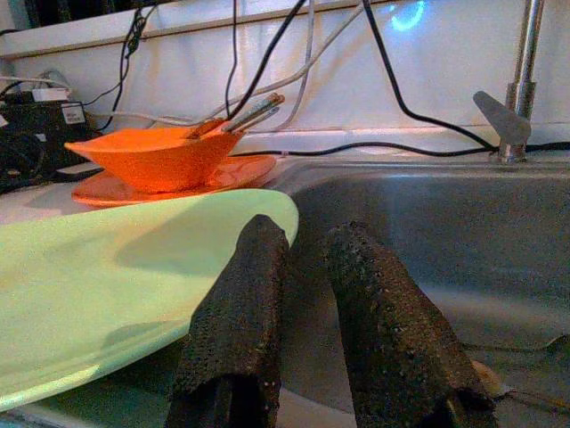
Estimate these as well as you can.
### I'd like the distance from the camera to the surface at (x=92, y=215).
283 mm

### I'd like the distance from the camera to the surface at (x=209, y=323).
63 mm

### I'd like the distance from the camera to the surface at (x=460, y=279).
440 mm

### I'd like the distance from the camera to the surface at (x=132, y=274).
211 mm

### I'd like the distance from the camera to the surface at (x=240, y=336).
60 mm

